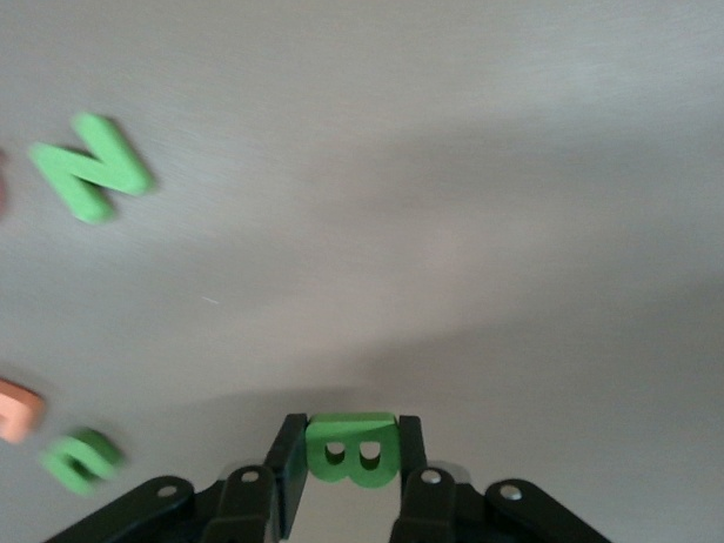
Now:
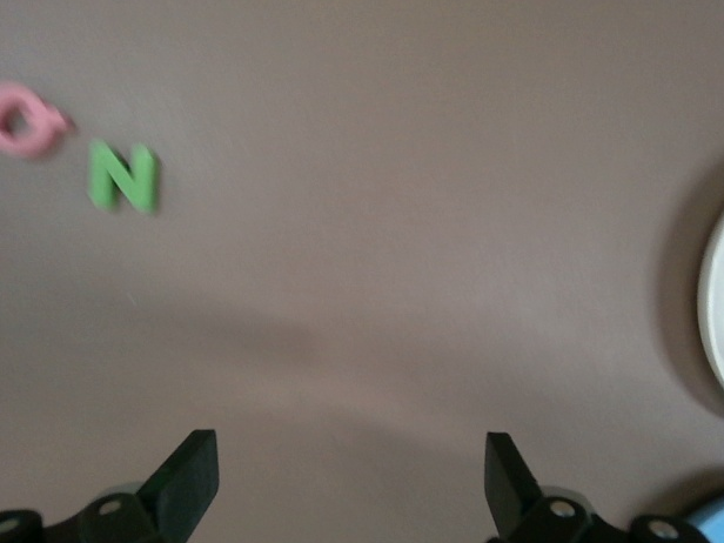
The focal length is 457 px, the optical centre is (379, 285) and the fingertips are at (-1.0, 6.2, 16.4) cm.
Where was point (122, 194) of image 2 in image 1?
[107, 189]
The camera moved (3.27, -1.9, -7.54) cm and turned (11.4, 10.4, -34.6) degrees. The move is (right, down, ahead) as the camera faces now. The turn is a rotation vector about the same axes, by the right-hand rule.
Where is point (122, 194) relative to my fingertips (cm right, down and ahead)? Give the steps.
Same point in image 1: (107, 189)
Lens distortion: small
With the camera's turn undone = (107, 189) rotated by (-11.4, -10.4, 34.6) degrees = (93, 101)
Disparity in y = 101 - 194 = -93 px
Pixels from centre = 101 - 285 = -184 px
Depth = (focal length × move down - pixels from centre × move ahead) / disparity = (457 × (-1.9) - (-184) × (-7.54)) / (-93) = (-868.3 - 1387.36) / (-93) = -2255.66 / (-93) = 24.3 cm
Right of the camera = (x - centre x) × depth / focal length = (122 - 379) × 24.3 / 457 = -13.7 cm
Down from the camera = (y - centre y) × depth / focal length = (194 - 285) × 24.3 / 457 = -4.8 cm
Offset = (right, down, depth) - fingertips = (-13.7, -4.8, 24.3) - (-1.0, 6.2, 16.4) = (-12.7, -11.0, 7.9) cm
Would closing now pinch that exact spot? no
